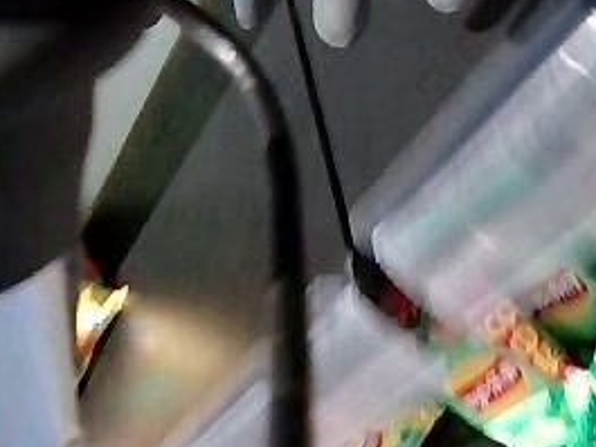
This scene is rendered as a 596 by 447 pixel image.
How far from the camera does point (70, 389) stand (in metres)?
0.101

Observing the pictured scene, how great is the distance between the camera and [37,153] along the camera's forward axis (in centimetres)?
6.5

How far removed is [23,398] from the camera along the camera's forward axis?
0.295 feet

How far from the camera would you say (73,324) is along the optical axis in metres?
0.096

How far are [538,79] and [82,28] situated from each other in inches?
5.97

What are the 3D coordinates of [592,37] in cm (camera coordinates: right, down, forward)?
(7.1, -4.6, 17.8)

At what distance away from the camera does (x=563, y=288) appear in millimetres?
566

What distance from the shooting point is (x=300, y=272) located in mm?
110

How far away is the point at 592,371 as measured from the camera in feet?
1.773

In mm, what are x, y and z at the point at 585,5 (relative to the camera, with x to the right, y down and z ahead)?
(71, -54, 180)

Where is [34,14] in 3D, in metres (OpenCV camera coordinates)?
(-0.022, -0.017, 0.056)

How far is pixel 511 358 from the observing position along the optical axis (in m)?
0.561

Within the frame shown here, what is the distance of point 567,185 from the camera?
191 mm
